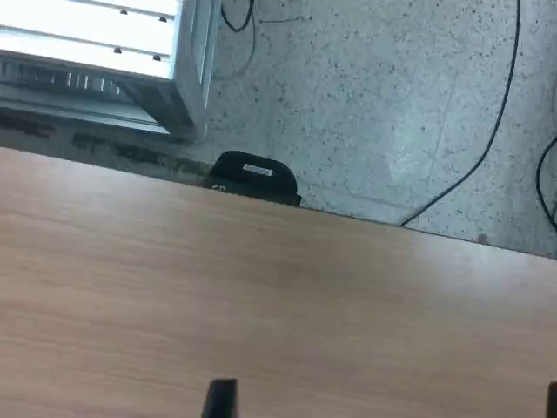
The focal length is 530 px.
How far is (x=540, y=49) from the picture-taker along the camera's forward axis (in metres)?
1.26

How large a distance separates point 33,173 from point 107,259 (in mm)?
97

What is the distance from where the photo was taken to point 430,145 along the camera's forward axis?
124.3 centimetres

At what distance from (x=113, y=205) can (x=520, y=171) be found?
1079 millimetres

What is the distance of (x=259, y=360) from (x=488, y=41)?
1.04m

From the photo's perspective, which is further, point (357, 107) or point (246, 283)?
point (357, 107)

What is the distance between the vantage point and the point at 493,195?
4.157ft

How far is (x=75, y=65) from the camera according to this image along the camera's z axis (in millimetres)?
409

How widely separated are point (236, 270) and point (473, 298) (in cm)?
22.9

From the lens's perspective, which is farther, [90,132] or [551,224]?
[551,224]

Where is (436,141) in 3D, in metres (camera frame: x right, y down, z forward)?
(0.370, -0.161, 1.244)

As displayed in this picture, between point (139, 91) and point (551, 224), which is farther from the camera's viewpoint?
point (551, 224)

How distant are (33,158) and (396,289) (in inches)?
13.65

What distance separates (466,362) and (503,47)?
961mm

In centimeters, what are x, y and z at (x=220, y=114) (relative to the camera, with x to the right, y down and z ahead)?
(-12.7, -21.4, 118.2)

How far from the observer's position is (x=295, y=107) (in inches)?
47.27

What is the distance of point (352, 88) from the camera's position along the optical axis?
121.3cm

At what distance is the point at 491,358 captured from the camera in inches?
20.50

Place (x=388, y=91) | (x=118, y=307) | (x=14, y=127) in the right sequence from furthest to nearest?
(x=388, y=91), (x=14, y=127), (x=118, y=307)

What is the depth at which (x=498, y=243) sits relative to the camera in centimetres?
127.6

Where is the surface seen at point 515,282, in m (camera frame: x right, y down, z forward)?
(0.229, 0.069, 0.518)

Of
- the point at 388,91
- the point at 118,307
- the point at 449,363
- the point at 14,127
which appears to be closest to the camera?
the point at 118,307

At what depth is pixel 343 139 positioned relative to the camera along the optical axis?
121.8cm
